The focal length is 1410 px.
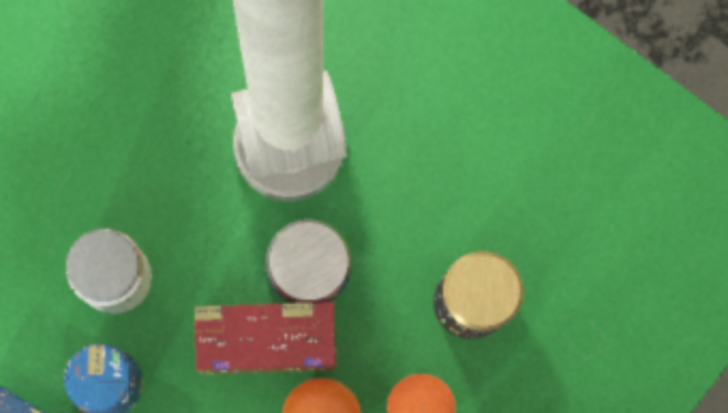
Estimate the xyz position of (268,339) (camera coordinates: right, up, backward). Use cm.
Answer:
(-9.0, -12.6, -133.7)

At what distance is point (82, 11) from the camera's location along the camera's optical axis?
1.464m

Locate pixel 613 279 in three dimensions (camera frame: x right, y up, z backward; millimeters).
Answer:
(248, -73, -1439)

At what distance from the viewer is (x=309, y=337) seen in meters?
1.339

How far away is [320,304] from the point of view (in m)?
1.345

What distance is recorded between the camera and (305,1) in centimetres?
97.2

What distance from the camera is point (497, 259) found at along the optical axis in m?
1.326

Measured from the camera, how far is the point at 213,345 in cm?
133.4

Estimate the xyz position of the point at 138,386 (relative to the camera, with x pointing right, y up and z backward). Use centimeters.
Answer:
(-21.9, -17.5, -135.3)

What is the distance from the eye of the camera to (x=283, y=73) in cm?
109.9

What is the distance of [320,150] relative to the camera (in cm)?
132.2

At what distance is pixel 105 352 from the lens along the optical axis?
130.7cm
